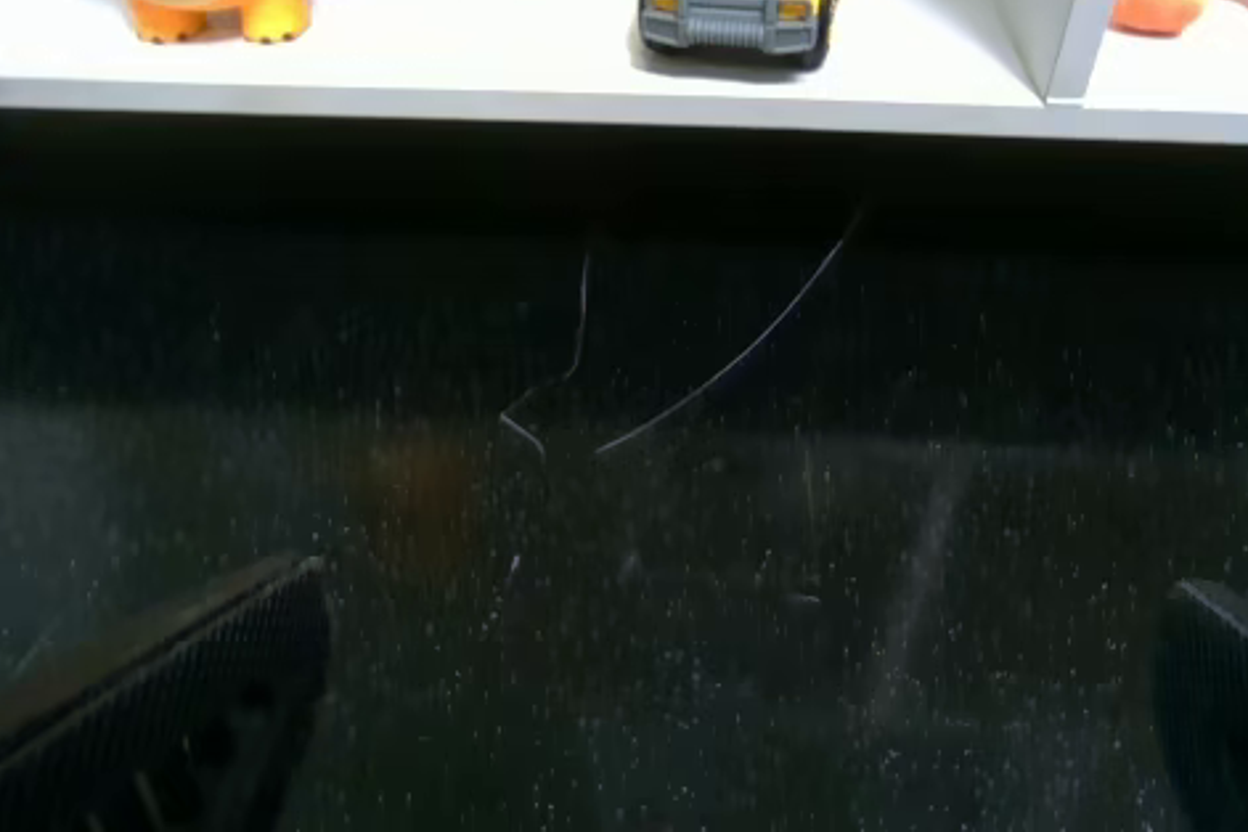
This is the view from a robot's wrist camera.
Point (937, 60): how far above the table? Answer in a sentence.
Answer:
Relative to the table, the height of point (937, 60) is 0.092 m.
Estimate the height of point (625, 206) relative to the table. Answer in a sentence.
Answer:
Point (625, 206) is 0.000 m above the table.
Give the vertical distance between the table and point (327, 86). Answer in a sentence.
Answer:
Measured up from the table, point (327, 86) is at 0.092 m.
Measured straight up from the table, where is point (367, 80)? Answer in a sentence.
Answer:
Measured up from the table, point (367, 80) is at 0.093 m.
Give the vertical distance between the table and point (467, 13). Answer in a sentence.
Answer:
Relative to the table, the height of point (467, 13) is 0.095 m.
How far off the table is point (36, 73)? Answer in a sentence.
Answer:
Point (36, 73) is 0.094 m above the table.
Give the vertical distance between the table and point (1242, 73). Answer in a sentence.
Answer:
Relative to the table, the height of point (1242, 73) is 0.092 m.
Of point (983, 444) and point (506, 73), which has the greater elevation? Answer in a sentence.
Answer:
The one that's higher is point (506, 73).
